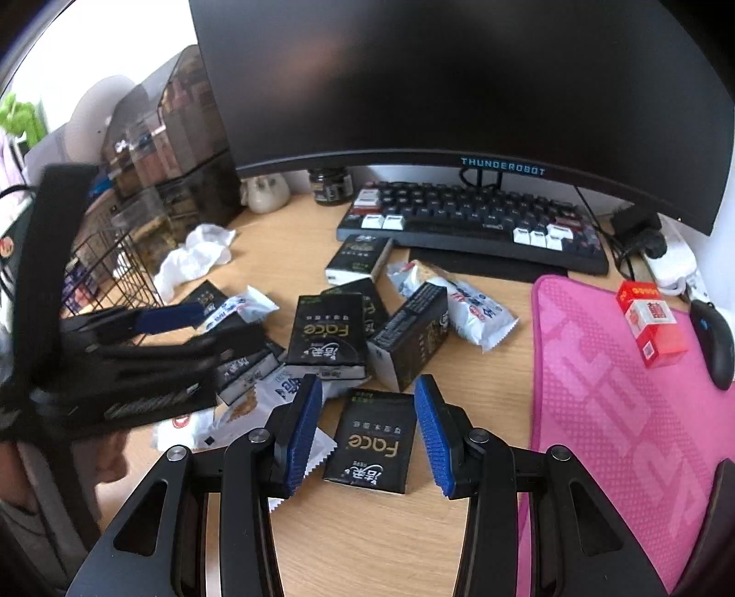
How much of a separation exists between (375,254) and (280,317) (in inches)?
4.15

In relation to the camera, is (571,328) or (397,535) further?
(571,328)

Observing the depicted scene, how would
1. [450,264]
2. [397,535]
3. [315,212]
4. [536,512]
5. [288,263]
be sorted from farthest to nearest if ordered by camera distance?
[315,212] > [288,263] > [450,264] > [397,535] > [536,512]

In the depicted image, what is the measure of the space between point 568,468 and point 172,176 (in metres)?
0.48

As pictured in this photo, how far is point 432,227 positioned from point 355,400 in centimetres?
19.5

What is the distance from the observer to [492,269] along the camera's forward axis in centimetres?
25.4

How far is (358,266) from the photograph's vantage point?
252 millimetres

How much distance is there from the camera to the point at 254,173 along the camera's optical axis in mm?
268

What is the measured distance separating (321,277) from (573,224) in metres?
0.29

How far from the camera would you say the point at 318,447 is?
145mm

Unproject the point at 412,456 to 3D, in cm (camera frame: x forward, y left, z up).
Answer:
(15.6, -2.8, -9.1)

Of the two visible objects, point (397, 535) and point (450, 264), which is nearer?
point (397, 535)

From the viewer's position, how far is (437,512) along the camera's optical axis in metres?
0.13

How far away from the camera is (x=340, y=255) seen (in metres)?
0.27

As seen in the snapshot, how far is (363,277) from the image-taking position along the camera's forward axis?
0.814 feet

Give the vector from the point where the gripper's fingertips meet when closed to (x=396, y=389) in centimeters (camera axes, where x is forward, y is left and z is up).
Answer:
(4.9, -1.8, -1.6)

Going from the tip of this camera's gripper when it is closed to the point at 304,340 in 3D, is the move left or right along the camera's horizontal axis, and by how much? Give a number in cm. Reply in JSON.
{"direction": "left", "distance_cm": 3.8}

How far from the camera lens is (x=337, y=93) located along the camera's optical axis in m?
0.18

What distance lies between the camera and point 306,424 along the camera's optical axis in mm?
89

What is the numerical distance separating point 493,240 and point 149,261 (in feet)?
1.50

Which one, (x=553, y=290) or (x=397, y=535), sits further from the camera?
(x=553, y=290)

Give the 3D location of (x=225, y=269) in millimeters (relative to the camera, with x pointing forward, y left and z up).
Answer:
(323, 177, 49)

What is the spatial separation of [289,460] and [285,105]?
26.8 centimetres

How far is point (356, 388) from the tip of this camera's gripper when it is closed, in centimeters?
4.7

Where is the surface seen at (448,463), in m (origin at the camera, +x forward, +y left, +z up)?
(0.068, -0.023, -0.043)

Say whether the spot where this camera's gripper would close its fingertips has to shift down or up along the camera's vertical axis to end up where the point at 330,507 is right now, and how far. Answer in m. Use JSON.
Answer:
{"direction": "down", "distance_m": 0.083}

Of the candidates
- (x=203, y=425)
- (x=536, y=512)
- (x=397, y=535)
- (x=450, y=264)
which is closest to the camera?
(x=536, y=512)
